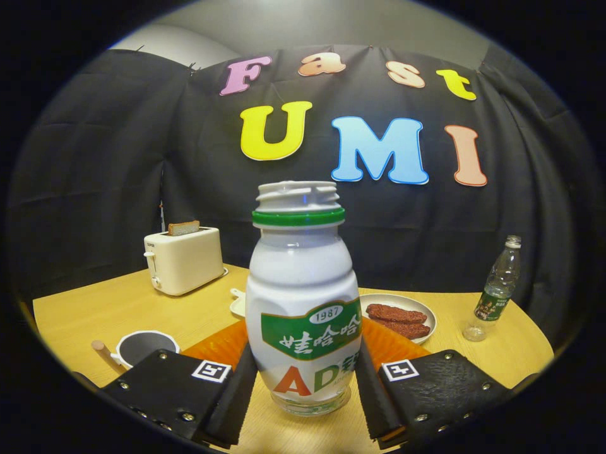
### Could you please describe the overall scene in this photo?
A wide-angle view shows a light wooden table with a cream toaster, a plate of reddish-brown food, bottles and a few other items. Behind it hangs a dark curtain decorated with large colourful letters.

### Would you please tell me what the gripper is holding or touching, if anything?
The gripper appears to be holding a white bottle with a green label between its fingers.

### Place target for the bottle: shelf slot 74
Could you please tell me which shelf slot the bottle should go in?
Shelf slot 74.

### Of the spot at <354, 348> and the spot at <481, 276>, which one is farther from the camera?
spot at <481, 276>

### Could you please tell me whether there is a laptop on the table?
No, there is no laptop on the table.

### camera to the white juice bottle at <303, 296> distance pls
(in inches) Leave out the unit.
3.0

### Compute the depth of the point at <215, 347> in camera coordinates. (in inches) Leave out the unit.
3.4

### depth from camera for the cream toaster at <184, 259>
(in inches) Leave out the unit.
19.6

